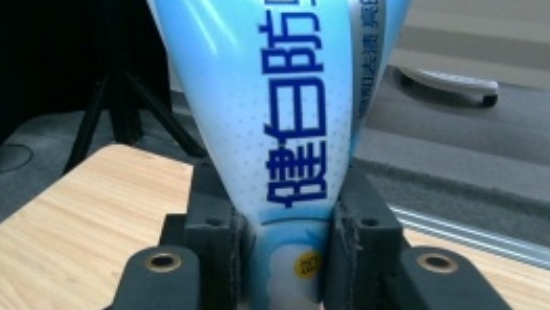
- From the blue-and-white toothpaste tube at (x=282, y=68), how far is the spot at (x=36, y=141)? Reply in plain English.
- ~189.6 centimeters
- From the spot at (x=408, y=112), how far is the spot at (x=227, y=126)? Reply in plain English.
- ~189.7 centimeters
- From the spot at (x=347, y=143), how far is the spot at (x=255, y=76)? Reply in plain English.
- ~2.0 centimeters
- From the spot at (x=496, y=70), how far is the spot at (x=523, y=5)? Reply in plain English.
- ~19.4 centimeters
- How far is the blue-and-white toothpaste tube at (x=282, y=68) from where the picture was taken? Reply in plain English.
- It's about 7.3 centimeters away.
